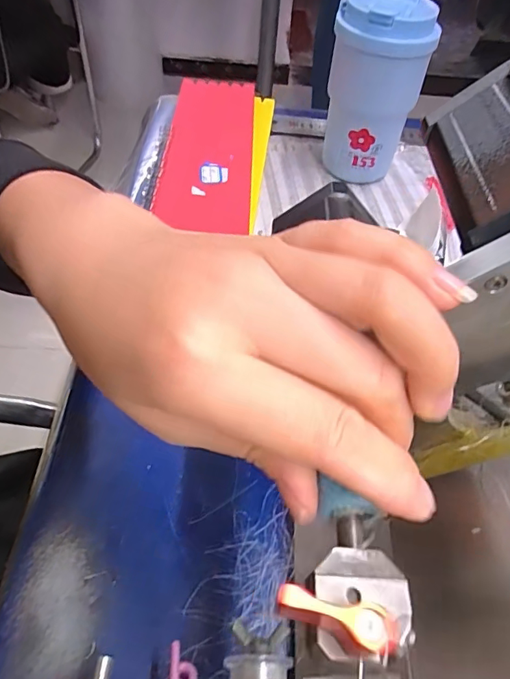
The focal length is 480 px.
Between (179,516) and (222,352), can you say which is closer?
(222,352)

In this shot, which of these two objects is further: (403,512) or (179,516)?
(179,516)

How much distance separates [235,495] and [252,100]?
421 mm

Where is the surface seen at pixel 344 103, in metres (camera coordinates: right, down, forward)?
(0.079, -0.207, 0.404)

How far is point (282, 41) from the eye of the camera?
1670 mm

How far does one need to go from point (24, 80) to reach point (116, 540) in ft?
5.554

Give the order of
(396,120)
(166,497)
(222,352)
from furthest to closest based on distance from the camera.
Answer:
(396,120), (166,497), (222,352)

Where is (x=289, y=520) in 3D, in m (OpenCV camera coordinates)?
(0.020, 0.100, 0.270)

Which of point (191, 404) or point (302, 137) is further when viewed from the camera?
point (302, 137)

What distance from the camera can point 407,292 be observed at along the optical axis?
0.395 feet

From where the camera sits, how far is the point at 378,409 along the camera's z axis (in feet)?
0.422

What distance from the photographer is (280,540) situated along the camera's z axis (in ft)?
0.866

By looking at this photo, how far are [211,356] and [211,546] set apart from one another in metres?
0.184

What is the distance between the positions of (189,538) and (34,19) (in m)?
1.661

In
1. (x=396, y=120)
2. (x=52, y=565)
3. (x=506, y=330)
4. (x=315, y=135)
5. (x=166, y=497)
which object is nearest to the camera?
(x=506, y=330)

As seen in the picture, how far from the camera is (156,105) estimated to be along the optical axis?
0.546 metres

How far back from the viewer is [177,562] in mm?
262

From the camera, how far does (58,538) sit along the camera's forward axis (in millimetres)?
265

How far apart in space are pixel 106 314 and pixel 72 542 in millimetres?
179

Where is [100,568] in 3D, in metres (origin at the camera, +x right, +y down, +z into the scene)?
(-0.079, 0.119, 0.258)

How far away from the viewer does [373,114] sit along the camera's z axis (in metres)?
0.398

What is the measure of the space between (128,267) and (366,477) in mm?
91

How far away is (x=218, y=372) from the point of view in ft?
0.389
